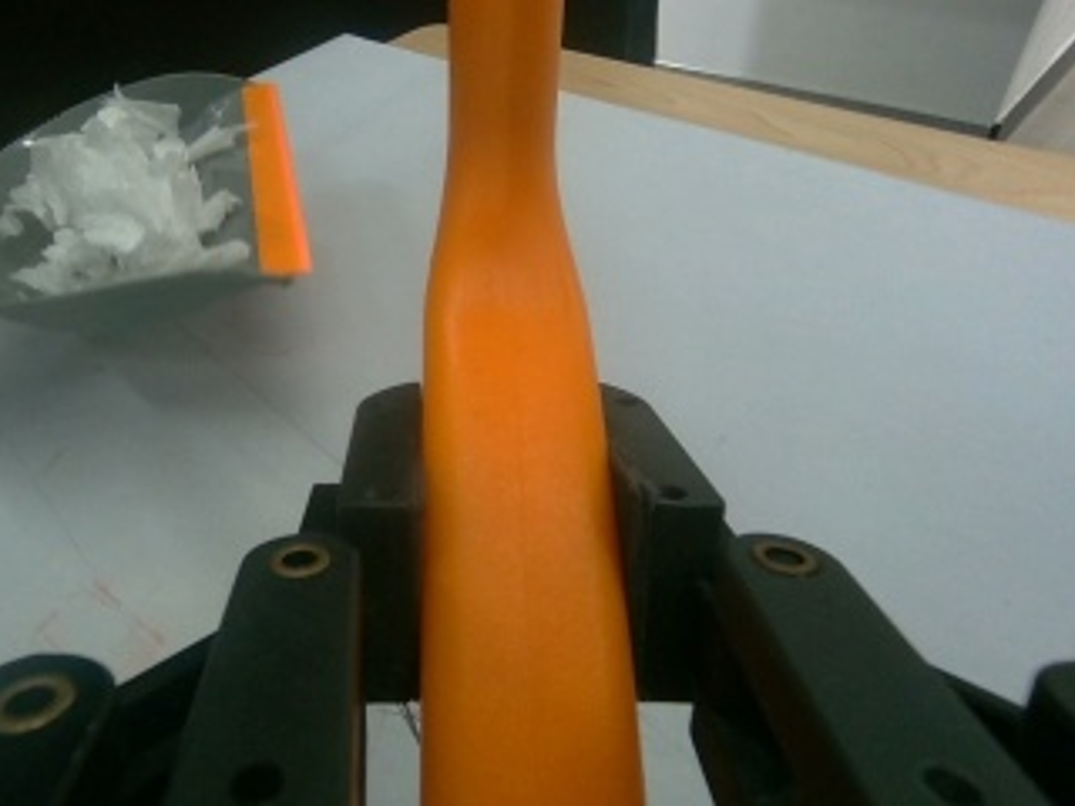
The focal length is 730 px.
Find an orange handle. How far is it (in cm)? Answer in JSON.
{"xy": [529, 686], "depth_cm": 7.2}
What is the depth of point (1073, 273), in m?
0.30
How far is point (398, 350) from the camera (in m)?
0.32
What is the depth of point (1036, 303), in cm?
28.9
